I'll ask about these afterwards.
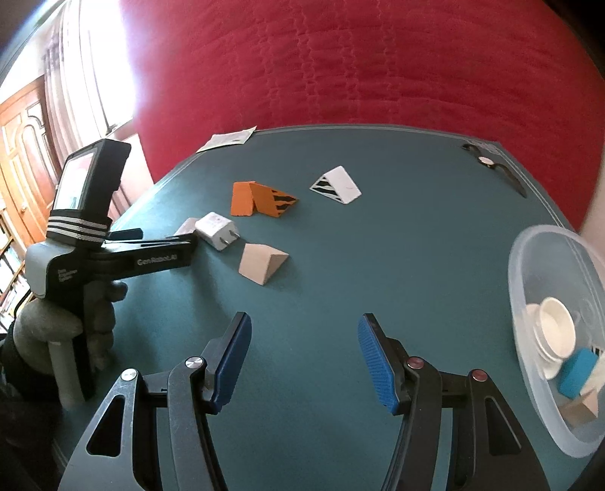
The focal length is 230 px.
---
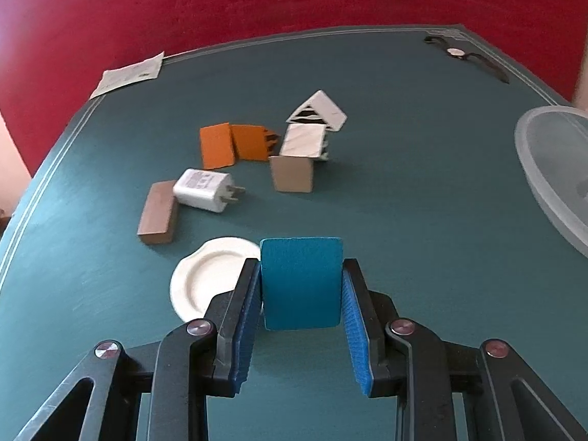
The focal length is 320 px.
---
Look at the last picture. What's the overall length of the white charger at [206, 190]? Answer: 5.1 cm.
